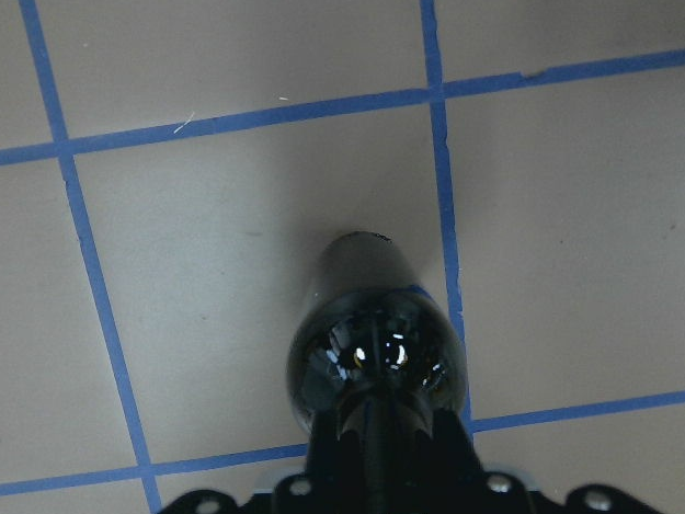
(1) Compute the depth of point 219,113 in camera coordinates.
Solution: It's 12.7 inches away.
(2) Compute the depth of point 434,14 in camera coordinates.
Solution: It's 12.2 inches away.
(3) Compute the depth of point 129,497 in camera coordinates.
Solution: It's 15.2 inches away.
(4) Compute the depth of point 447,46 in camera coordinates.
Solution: It's 12.4 inches away.
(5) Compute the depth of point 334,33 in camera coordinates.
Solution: It's 12.3 inches away.
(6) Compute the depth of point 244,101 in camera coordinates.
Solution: It's 12.6 inches away.
